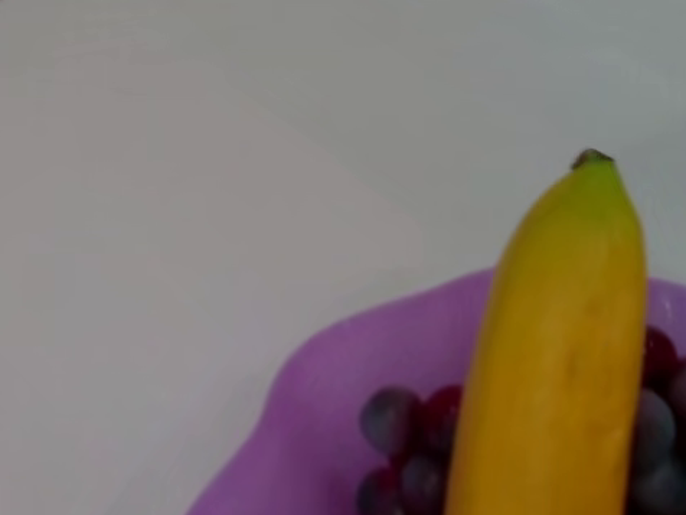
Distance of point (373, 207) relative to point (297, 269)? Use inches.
Close to 1.7 inches.

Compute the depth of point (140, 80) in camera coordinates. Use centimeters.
The depth is 41.2 centimeters.

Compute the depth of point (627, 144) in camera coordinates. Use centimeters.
It's roughly 36.5 centimeters from the lens.

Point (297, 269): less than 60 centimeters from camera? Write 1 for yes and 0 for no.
1

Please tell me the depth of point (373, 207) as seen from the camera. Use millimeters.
Around 355 millimeters.

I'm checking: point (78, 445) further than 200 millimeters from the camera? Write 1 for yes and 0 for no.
1

